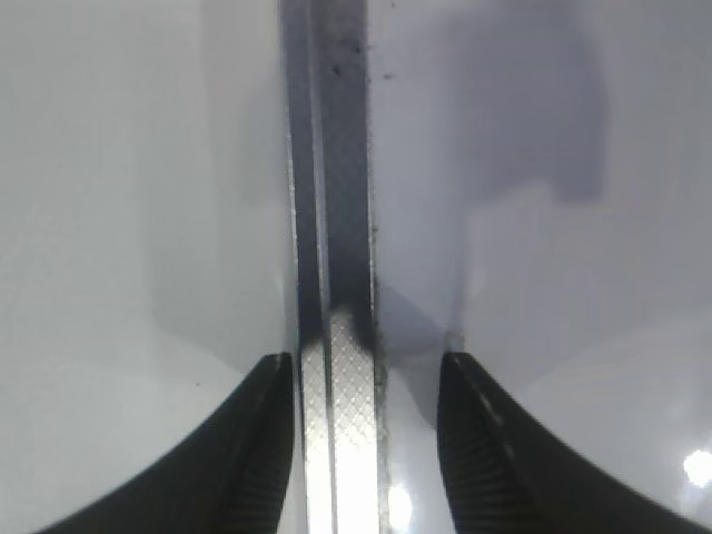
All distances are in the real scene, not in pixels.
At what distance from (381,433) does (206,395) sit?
0.038 m

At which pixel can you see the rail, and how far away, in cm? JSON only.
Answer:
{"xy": [338, 445], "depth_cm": 12.0}

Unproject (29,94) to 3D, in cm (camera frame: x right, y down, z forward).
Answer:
(-5.7, -2.7, 9.6)

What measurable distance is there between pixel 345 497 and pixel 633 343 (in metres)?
0.070

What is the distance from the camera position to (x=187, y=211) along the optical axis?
0.335 ft

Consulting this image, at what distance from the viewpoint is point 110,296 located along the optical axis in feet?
0.350

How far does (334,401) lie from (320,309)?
0.068 feet

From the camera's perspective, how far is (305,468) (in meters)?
0.120

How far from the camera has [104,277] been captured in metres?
0.105

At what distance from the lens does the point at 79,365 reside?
4.31 inches

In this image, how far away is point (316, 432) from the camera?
0.118 metres

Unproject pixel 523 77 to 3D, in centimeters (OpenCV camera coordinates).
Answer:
(3.0, -3.1, 9.9)

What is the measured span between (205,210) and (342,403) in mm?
50

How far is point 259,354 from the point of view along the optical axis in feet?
0.373

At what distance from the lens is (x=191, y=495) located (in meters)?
0.069
